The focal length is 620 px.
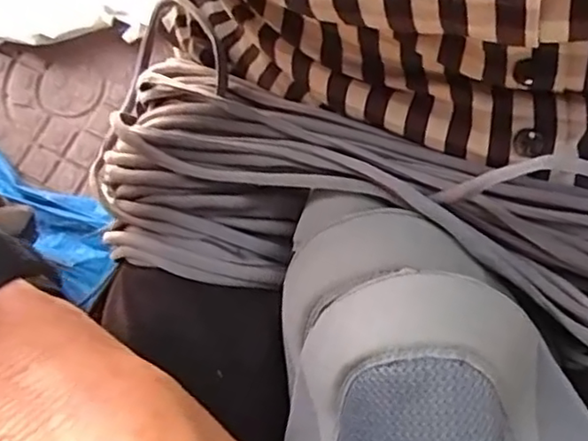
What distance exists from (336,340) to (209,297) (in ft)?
0.261

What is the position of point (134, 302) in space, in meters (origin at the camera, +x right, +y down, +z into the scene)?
(-0.072, 0.038, 0.306)

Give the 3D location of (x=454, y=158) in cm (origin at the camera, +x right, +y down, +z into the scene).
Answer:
(6.6, -2.5, 24.7)

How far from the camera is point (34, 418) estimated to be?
198mm

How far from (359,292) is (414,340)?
0.100ft

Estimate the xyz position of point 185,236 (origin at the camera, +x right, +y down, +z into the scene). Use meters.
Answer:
(-0.047, 0.008, 0.297)

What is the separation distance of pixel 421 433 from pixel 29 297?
0.445 ft

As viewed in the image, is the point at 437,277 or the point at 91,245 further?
the point at 91,245

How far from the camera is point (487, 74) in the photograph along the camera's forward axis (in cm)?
22.2

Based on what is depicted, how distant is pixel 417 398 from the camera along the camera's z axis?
0.677 feet

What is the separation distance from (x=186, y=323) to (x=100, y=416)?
0.089m

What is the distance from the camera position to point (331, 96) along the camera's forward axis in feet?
0.851

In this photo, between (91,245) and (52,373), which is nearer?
(52,373)

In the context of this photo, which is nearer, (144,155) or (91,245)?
(144,155)

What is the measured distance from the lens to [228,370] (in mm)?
279

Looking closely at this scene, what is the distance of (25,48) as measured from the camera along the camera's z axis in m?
0.812

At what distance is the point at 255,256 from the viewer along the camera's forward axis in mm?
291

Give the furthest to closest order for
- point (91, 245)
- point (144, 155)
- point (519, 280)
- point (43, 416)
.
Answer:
point (91, 245), point (144, 155), point (519, 280), point (43, 416)

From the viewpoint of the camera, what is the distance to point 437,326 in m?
0.205

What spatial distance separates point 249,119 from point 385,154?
63 millimetres

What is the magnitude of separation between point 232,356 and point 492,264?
12.0cm

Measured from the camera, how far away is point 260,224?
290 mm

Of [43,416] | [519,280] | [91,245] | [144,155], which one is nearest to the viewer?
[43,416]
